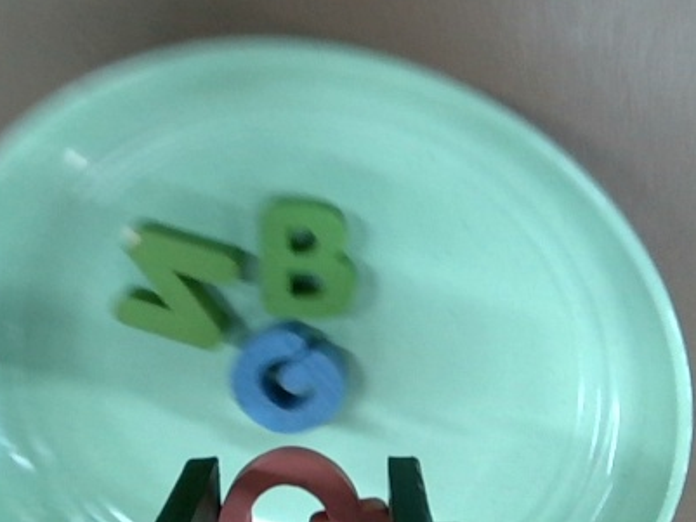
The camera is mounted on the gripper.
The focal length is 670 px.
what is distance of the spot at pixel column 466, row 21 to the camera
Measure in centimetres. 15.4
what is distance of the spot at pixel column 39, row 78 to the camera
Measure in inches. 6.8
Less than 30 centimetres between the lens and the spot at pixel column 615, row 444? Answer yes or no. Yes
